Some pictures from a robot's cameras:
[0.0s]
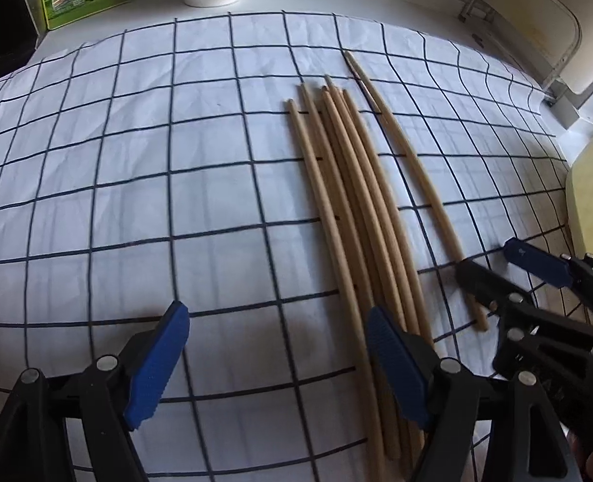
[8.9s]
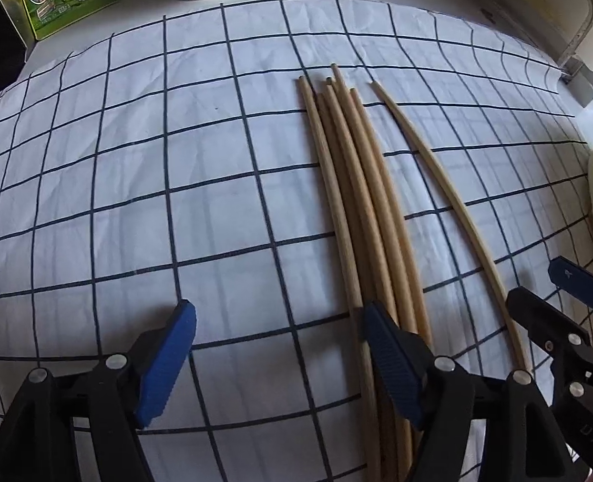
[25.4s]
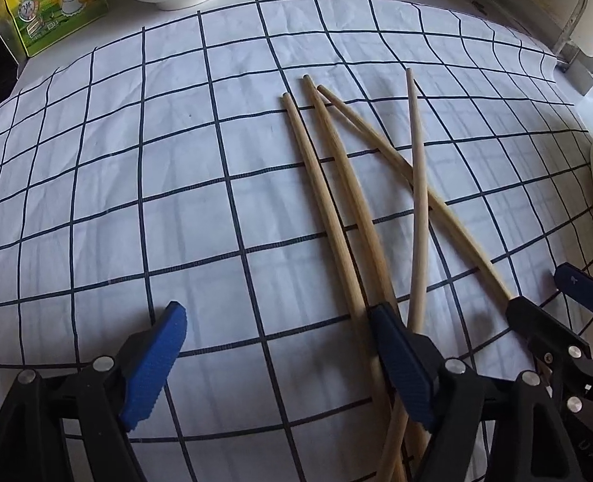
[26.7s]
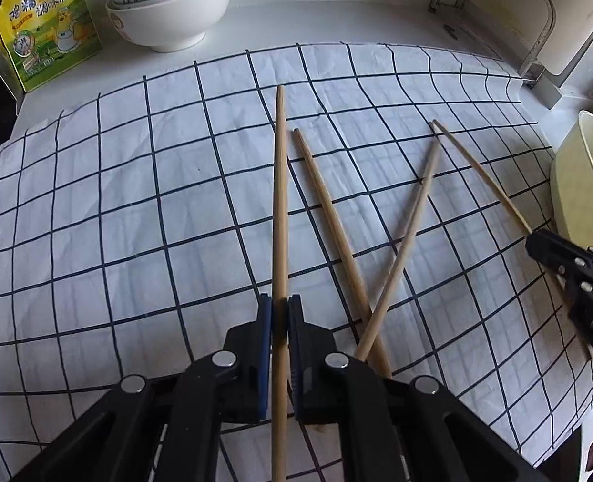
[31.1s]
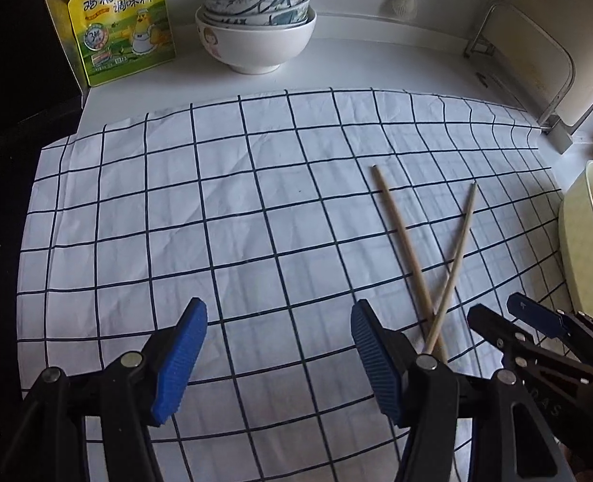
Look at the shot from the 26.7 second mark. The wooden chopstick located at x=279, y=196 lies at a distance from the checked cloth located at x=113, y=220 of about 120 mm.
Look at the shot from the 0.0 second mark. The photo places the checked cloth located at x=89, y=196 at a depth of 135 mm.
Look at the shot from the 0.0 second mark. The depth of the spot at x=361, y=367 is 128 mm.
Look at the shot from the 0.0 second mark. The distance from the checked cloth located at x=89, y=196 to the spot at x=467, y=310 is 232 mm.
